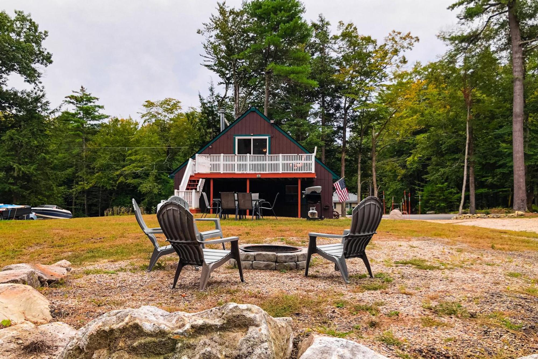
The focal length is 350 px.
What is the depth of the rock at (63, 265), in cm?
496.5
